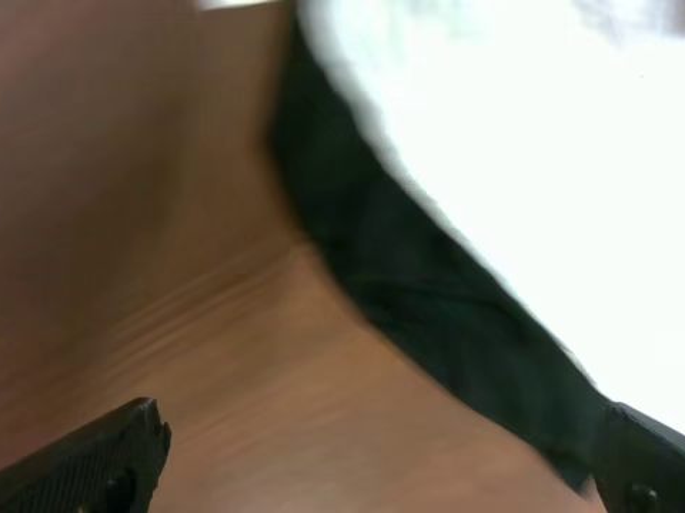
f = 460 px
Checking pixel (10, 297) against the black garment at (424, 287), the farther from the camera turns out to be pixel (10, 297).
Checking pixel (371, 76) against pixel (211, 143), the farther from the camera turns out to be pixel (211, 143).
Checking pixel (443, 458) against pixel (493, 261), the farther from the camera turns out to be pixel (443, 458).
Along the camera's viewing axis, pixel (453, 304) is 0.28 metres out.
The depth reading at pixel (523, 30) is 0.25 metres.
